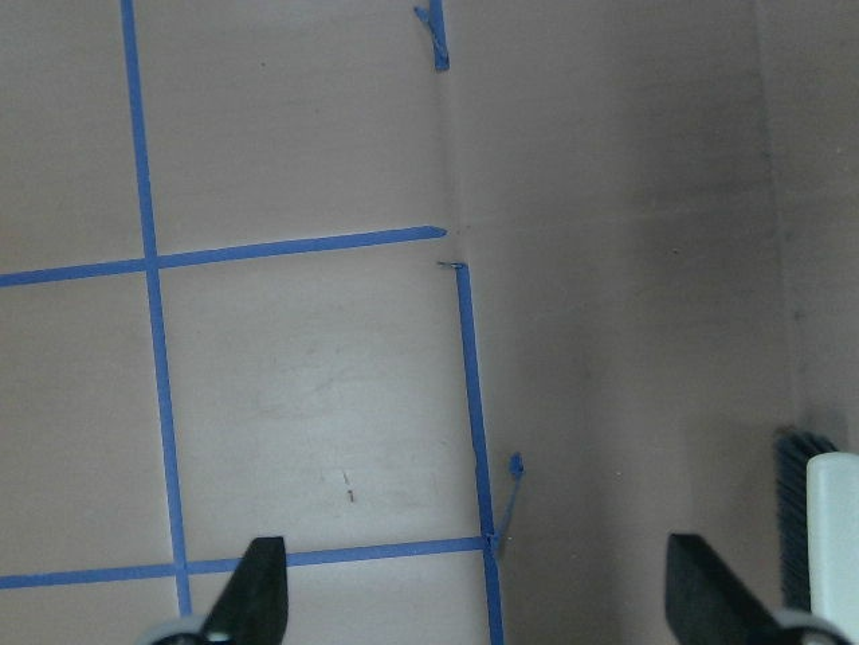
Relative to the end effector, the white brush handle at (834, 470) falls on the right.
Seen from the camera, the white brush handle at (834, 470) lies at a depth of 0.405m.
